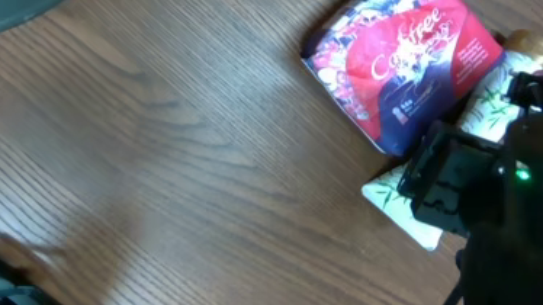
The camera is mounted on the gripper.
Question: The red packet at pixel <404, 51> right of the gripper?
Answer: yes

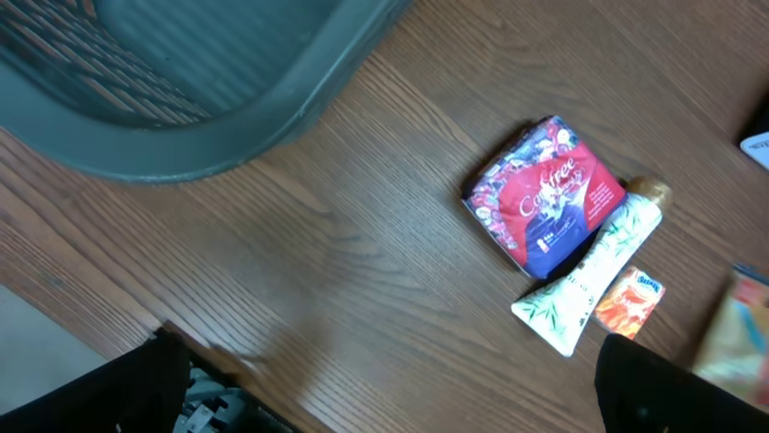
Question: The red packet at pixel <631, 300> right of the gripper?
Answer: yes

